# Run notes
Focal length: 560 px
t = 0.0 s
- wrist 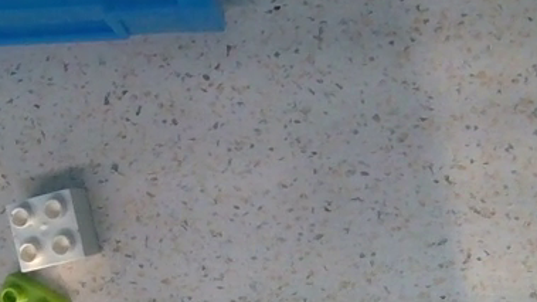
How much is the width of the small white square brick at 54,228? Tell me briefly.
The small white square brick at 54,228 is roughly 35 millimetres across.
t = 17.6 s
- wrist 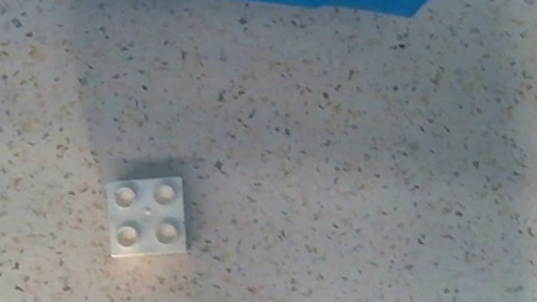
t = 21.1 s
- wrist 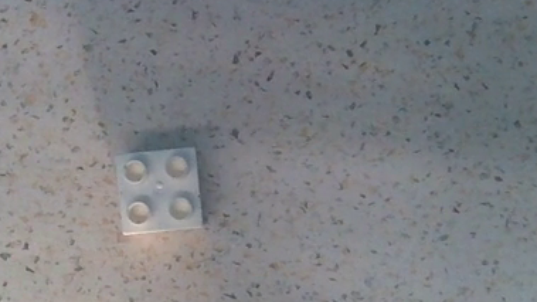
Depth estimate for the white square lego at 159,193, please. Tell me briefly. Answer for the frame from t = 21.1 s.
From the lens, the white square lego at 159,193 is about 215 millimetres away.
